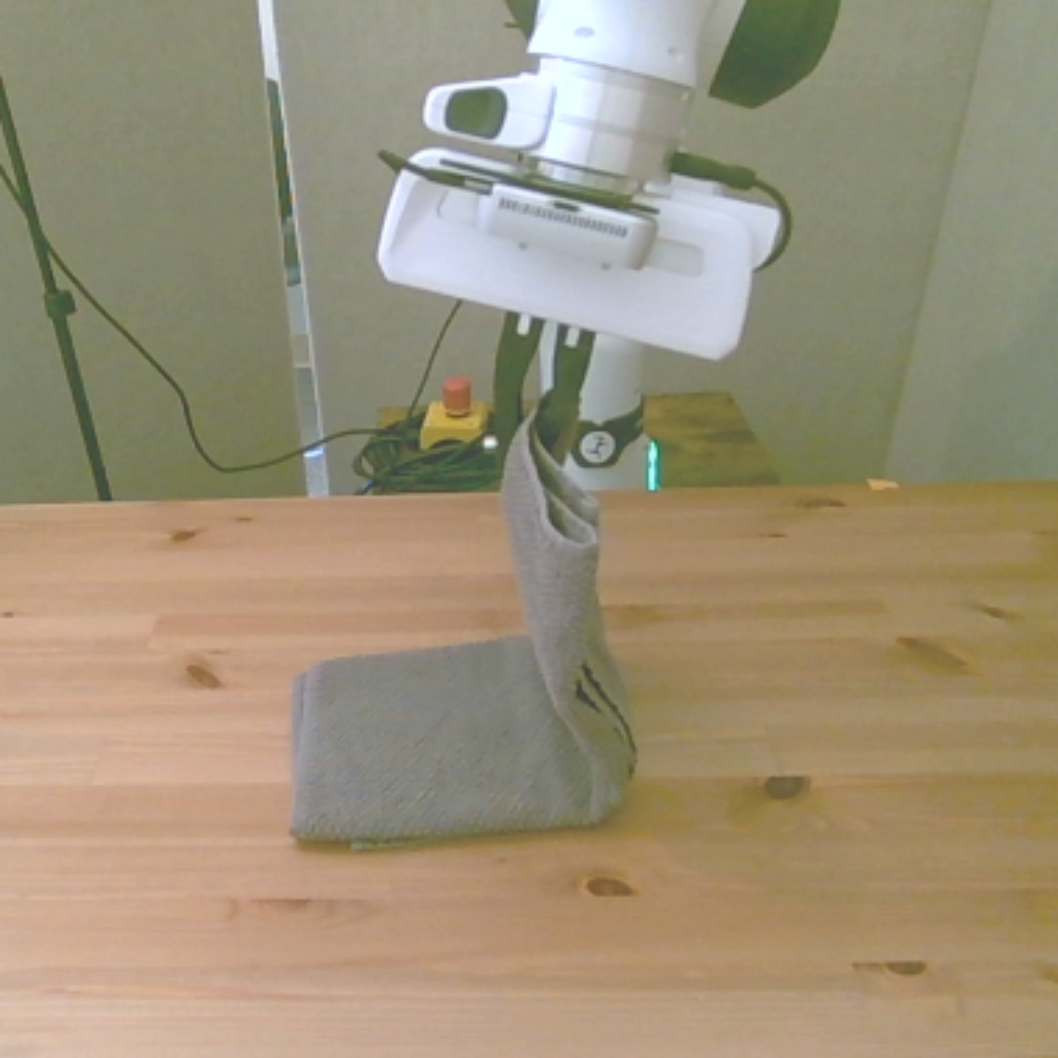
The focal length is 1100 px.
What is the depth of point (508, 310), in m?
0.60
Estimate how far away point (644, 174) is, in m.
0.54
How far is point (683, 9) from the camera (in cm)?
51.4
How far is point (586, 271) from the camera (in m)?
0.58
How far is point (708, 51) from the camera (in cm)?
59.8
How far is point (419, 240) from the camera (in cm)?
59.0
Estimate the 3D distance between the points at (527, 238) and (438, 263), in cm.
5.0
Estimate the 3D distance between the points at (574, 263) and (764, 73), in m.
0.16
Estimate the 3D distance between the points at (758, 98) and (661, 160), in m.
0.12
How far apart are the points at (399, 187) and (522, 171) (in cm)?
6.5
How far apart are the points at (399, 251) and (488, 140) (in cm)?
7.6
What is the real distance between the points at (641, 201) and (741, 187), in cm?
5.2
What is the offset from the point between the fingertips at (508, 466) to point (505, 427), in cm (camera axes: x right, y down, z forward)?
-0.3, -2.0, -2.0
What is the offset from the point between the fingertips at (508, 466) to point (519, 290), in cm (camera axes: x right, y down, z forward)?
0.2, -8.8, -5.6
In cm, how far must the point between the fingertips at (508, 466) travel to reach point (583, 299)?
10.9
